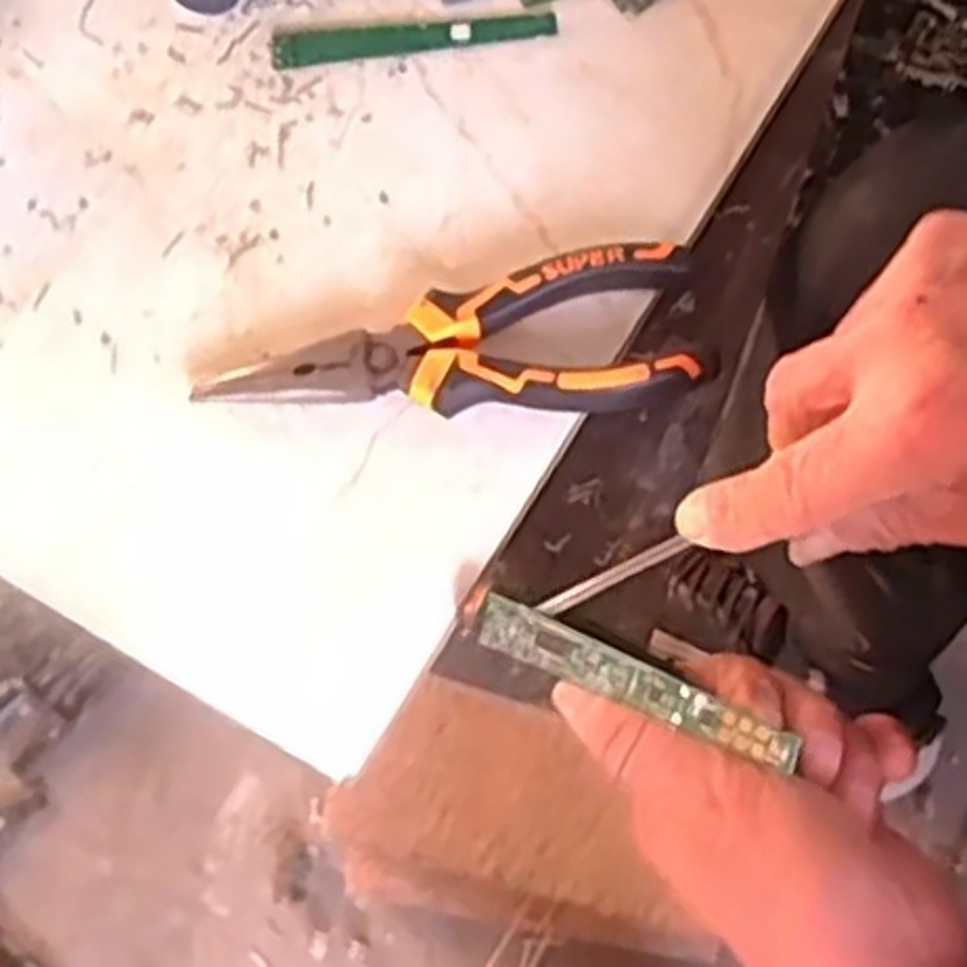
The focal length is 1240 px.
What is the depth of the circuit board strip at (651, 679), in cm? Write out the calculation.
Edges: (468, 613), (801, 755)
Real size across the view ≈ 9.8 cm
Size in pixels = sqrt((801 - 468)^2 + (755 - 613)^2) = 362 px
Distance = focal length * real size / size in pixels = 1240 * 9.8 / 362 = 33.6 cm
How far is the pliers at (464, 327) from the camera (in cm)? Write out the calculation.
Edges: (192, 390), (653, 310)
Real size across the view ≈ 14.3 cm
Size in pixels = sqrt((653 - 192)^2 + (390 - 310)^2) = 468 px
Distance = focal length * real size / size in pixels = 1240 * 14.3 / 468 = 37.9 cm
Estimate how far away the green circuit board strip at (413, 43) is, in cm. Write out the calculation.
Edges: (270, 52), (557, 20)
Real size across the view ≈ 10.4 cm
Size in pixels = sqrt((557 - 270)^2 + (52 - 20)^2) = 289 px
Distance = focal length * real size / size in pixels = 1240 * 10.4 / 289 = 44.6 cm
